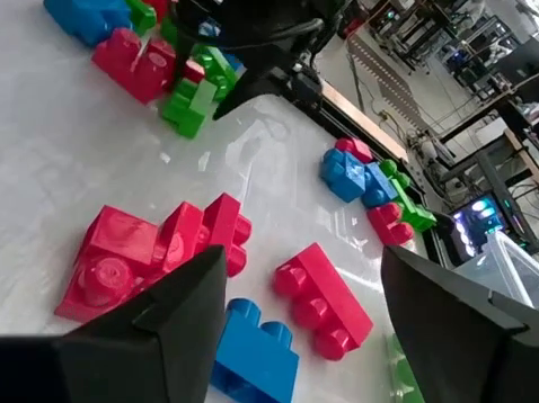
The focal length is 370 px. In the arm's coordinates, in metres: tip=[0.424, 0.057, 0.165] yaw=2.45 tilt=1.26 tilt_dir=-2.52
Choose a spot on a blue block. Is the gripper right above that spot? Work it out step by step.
Blue block: pixel (88, 18)
Where the gripper would land: below the image
Offset right in the image ≈ -0.130 m
Offset up in the image ≈ 0.292 m
Image right, in the arm's axes = (cos(yaw), sin(yaw)) = (cos(2.45), sin(2.45)) = (-0.770, 0.638)
Image up, in the arm's axes = (-sin(yaw), cos(yaw)) = (-0.638, -0.770)
Move = offset right × image right + offset up × image up = -0.130 × (-0.770, 0.638) + 0.292 × (-0.638, -0.770) = (-0.086, -0.308) m
Goal = tip + move = (0.424, 0.057) + (-0.086, -0.308) = (0.338, -0.251) m
Distance to move = √((-0.086)² + (-0.308)²) = 0.320 m
Lined up (within 0.02 m)? 0.320 ≥ 0.02, so no
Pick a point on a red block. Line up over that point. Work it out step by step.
Red block: pixel (327, 310)
Where the gripper would land: below the image
Offset right in the image ≈ 0.151 m
Offset up in the image ≈ 0.102 m
Image right, in the arm's axes = (cos(yaw), sin(yaw)) = (cos(2.45), sin(2.45)) = (-0.770, 0.638)
Image up, in the arm's axes = (-sin(yaw), cos(yaw)) = (-0.638, -0.770)
Move = offset right × image right + offset up × image up = 0.151 × (-0.770, 0.638) + 0.102 × (-0.638, -0.770) = (-0.181, 0.018) m
Goal = tip + move = (0.424, 0.057) + (-0.181, 0.018) = (0.243, 0.075) m
Distance to move = √((-0.181)² + 0.018²) = 0.182 m
Lined up before the move (within 0.02 m)? 0.182 ≥ 0.02, so no
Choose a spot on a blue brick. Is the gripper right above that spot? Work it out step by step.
Blue brick: pixel (342, 168)
Where the gripper would land: below the image
Offset right in the image ≈ 0.200 m
Offset up in the image ≈ 0.326 m
Image right, in the arm's axes = (cos(yaw), sin(yaw)) = (cos(2.45), sin(2.45)) = (-0.770, 0.638)
Image up, in the arm's axes = (-sin(yaw), cos(yaw)) = (-0.638, -0.770)
Move = offset right × image right + offset up × image up = 0.200 × (-0.770, 0.638) + 0.326 × (-0.638, -0.770) = (-0.362, -0.123) m
Goal = tip + move = (0.424, 0.057) + (-0.362, -0.123) = (0.062, -0.066) m
Distance to move = √((-0.362)² + (-0.123)²) = 0.382 m
Lined up (within 0.02 m)? 0.382 ≥ 0.02, so no
